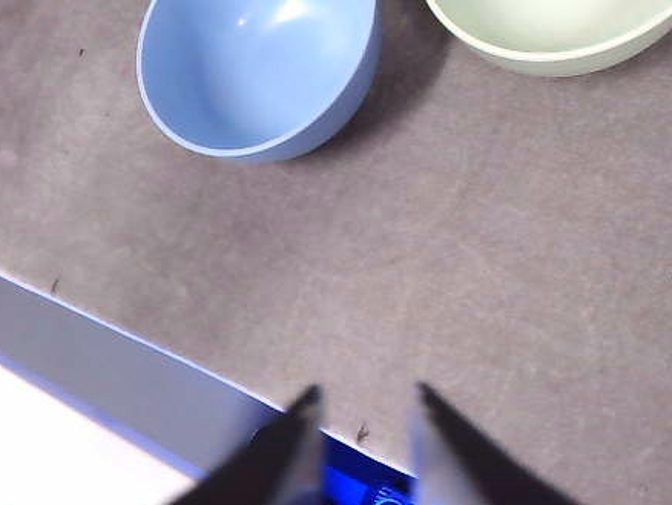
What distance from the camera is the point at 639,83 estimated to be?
32.6 centimetres

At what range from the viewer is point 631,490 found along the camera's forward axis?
284mm

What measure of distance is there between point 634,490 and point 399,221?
165 mm

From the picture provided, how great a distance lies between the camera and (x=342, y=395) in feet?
1.13

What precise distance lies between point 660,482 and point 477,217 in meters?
0.14

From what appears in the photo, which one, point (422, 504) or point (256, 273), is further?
point (256, 273)

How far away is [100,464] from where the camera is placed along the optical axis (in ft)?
1.31

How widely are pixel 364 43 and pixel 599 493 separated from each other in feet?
0.75

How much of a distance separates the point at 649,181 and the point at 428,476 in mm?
250

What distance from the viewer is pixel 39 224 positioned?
1.479 feet

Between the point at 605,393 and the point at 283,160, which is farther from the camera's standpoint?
the point at 283,160

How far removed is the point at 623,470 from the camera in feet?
0.94

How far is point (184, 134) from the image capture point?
361 mm

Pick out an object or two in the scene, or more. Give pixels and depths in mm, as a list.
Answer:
- blue ribbed bowl [256,33]: 414 mm

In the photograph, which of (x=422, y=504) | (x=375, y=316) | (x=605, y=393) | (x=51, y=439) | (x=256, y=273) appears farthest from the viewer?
(x=51, y=439)

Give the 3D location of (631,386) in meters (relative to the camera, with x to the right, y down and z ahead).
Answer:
(0.128, 0.058, 0.294)

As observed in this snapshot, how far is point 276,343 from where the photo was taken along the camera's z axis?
1.202 ft

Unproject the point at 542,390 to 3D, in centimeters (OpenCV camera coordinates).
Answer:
(9.3, 6.3, 30.8)
